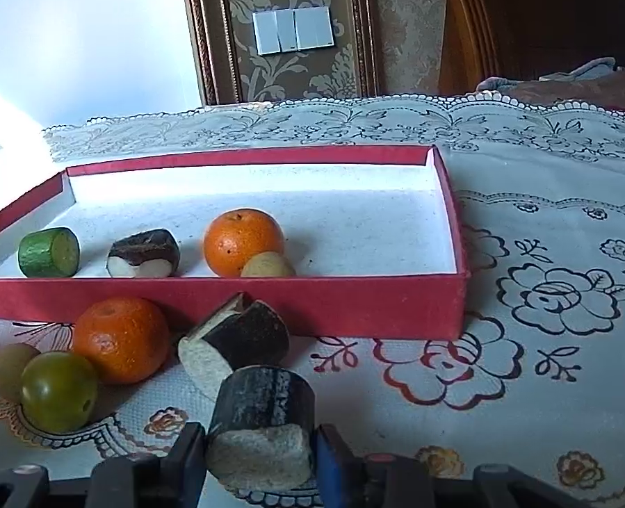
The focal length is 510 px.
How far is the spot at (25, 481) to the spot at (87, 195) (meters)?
0.391 meters
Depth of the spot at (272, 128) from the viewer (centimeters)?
59.6 centimeters
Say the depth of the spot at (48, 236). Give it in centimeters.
29.1 centimeters
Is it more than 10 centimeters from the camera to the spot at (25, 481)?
No
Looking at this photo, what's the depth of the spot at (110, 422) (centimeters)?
19.2 centimeters
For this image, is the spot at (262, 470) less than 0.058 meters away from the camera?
No
